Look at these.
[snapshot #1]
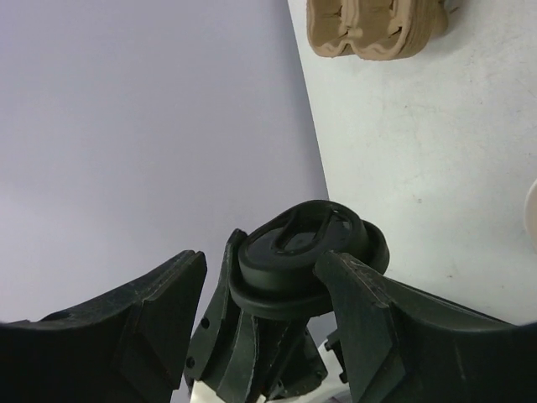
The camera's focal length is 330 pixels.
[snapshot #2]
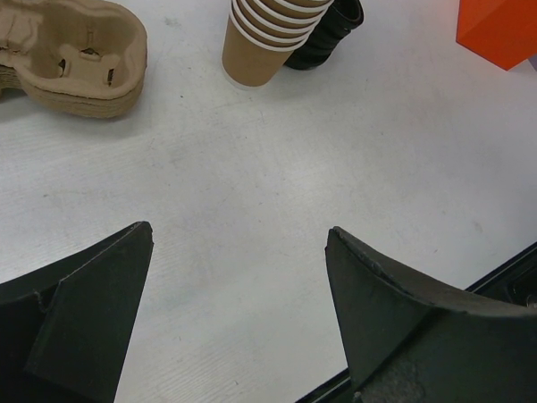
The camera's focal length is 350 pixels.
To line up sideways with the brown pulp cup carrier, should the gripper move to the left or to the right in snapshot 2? left
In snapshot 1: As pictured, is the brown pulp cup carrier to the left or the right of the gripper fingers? right
